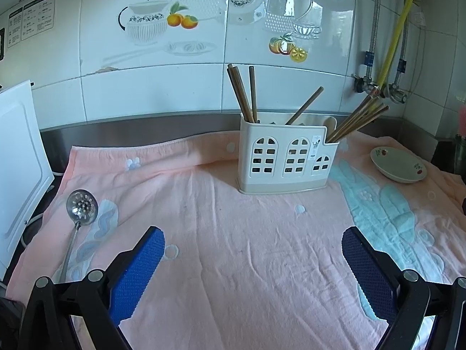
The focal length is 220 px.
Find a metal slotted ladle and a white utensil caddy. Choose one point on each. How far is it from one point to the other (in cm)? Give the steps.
Metal slotted ladle: at (80, 203), depth ≈ 29.1 cm
White utensil caddy: at (281, 158), depth ≈ 39.0 cm
Difference in the image plane ≈ 35.6 cm
Depth difference = 39.0 − 29.1 = 9.9 cm
Straight-line distance = √(difference in the image plane² + depth difference²) = √(35.6² + 9.9²) = 37.0 cm
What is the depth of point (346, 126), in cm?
37.6
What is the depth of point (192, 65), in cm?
41.8
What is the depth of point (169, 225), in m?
0.327
